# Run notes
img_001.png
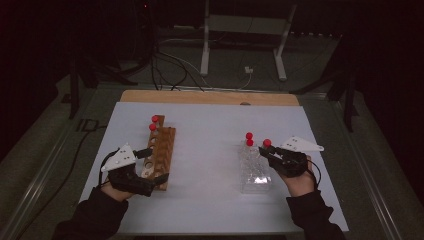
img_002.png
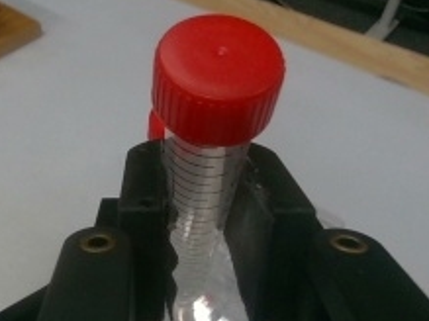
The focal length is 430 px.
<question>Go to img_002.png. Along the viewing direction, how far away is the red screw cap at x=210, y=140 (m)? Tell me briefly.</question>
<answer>About 0.069 metres from the camera.</answer>
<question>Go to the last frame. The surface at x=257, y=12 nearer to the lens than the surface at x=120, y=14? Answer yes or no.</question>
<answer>no</answer>
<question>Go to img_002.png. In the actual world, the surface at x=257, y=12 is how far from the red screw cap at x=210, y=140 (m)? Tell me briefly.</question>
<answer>I get 0.463 metres.</answer>
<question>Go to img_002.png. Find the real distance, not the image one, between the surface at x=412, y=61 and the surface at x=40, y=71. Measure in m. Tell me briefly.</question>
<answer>0.363 metres or so.</answer>
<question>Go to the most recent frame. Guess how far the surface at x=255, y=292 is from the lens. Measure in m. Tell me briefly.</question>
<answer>It's roughly 0.082 metres from the lens.</answer>
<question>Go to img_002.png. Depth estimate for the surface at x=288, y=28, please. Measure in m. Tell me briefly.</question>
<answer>I'd say 0.478 metres.</answer>
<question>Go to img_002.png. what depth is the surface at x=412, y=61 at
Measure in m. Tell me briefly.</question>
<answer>The camera is 0.455 metres from the surface at x=412, y=61.</answer>
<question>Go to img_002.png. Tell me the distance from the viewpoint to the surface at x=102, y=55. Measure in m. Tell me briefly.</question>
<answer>The camera is 0.377 metres from the surface at x=102, y=55.</answer>
